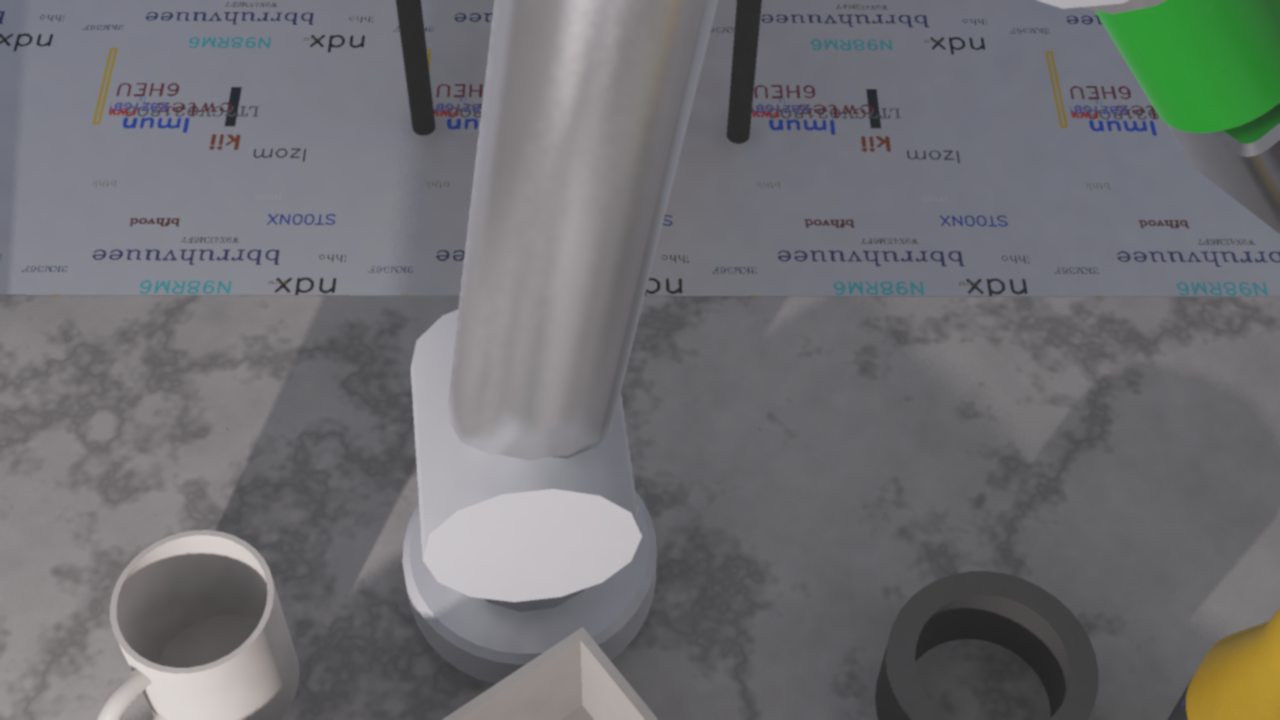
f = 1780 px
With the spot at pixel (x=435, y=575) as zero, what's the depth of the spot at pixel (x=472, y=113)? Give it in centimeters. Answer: about 133.6cm
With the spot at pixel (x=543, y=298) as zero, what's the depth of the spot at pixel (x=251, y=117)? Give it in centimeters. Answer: about 145.6cm
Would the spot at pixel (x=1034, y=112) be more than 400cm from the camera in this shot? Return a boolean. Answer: false
